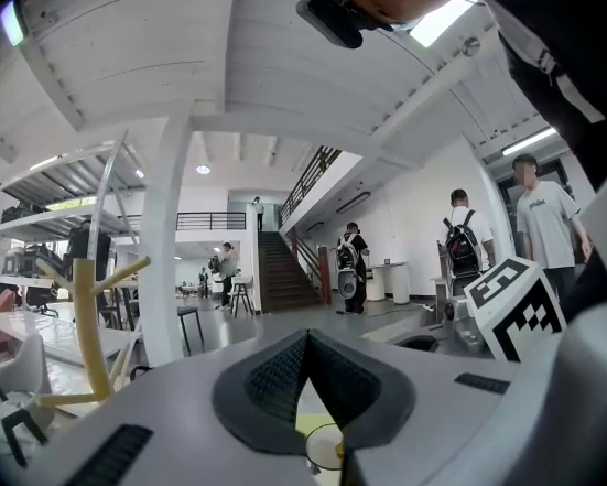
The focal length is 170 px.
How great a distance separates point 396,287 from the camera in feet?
9.152

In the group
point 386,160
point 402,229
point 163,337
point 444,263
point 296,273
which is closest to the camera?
point 163,337

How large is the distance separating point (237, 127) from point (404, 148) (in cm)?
251.3

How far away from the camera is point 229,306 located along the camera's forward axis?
3.703 metres

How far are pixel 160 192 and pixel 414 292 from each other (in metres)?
4.016

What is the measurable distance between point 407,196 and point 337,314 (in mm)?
2588

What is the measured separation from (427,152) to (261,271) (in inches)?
150.92

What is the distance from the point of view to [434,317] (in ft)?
6.155

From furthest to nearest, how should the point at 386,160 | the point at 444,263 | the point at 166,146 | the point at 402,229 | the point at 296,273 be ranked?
the point at 296,273 > the point at 402,229 > the point at 386,160 > the point at 444,263 > the point at 166,146

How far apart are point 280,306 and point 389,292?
2.435m

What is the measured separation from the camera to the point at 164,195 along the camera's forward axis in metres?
1.068

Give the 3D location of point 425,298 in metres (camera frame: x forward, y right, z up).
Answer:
(2.606, 2.297, -1.030)

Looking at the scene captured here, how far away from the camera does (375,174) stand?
312.7 centimetres

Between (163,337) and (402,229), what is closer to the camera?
(163,337)

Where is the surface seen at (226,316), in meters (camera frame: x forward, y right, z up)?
(2.967, -1.530, -1.448)

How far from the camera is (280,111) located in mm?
1642

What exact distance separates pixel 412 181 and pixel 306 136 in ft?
7.304

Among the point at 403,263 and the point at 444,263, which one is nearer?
the point at 444,263

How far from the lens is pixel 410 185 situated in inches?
109.50

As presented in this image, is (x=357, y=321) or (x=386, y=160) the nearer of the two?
(x=357, y=321)

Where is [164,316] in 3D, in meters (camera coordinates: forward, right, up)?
(0.933, -0.993, -0.517)

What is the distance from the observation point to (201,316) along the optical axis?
2.874 m

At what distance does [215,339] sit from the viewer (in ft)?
5.814
